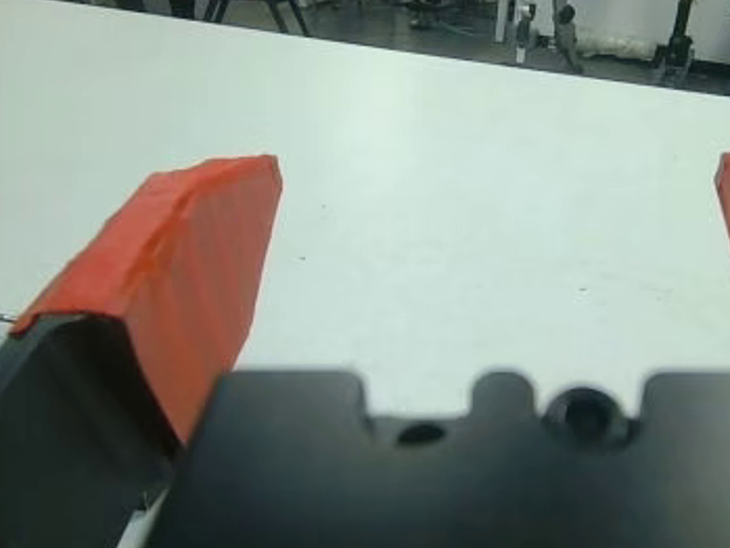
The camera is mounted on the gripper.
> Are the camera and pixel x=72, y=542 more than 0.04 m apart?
yes
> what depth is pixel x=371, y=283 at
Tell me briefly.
Maybe 0.314 m.
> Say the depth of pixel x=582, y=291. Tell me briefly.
About 0.303 m.
